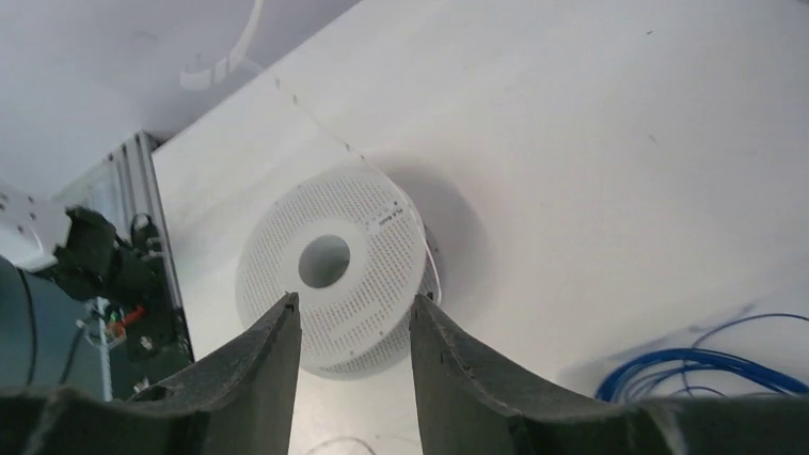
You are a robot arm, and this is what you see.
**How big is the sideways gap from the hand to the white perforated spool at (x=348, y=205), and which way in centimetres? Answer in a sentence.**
For the fingers to line up with the white perforated spool at (x=348, y=205), the hand should shift 0.9 cm left.

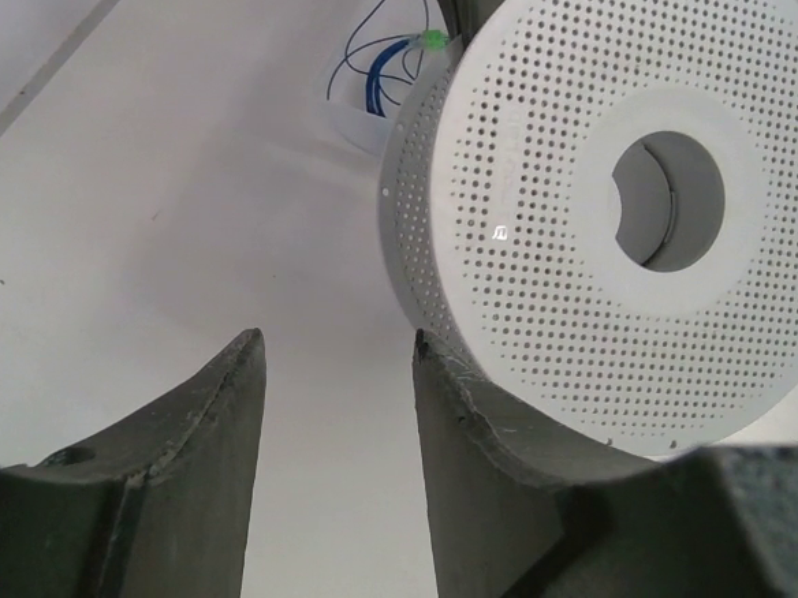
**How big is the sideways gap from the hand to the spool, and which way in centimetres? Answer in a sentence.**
For the fingers to line up with the spool, the hand should shift 12.8 cm right.

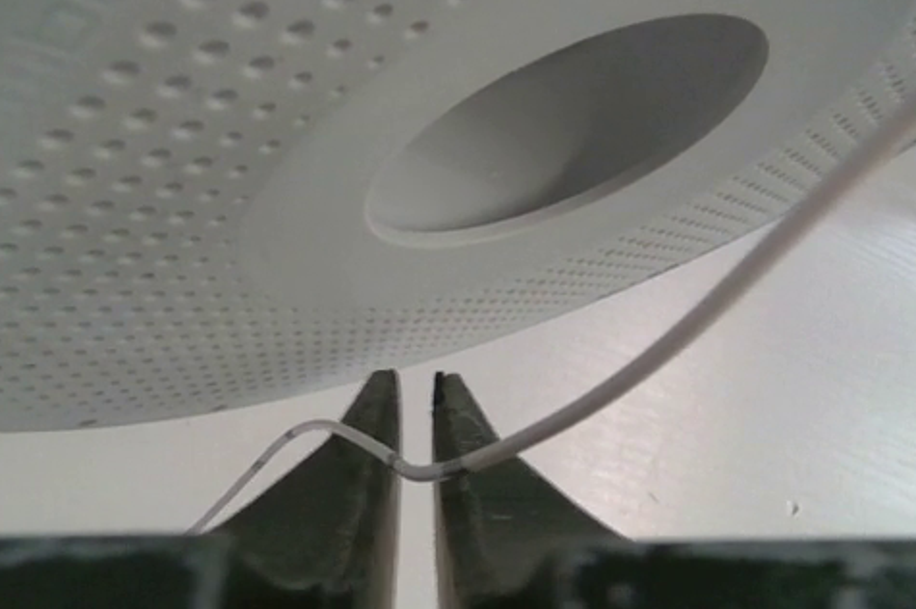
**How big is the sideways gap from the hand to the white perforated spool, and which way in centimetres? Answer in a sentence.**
For the fingers to line up with the white perforated spool, the hand should shift 2.5 cm left.

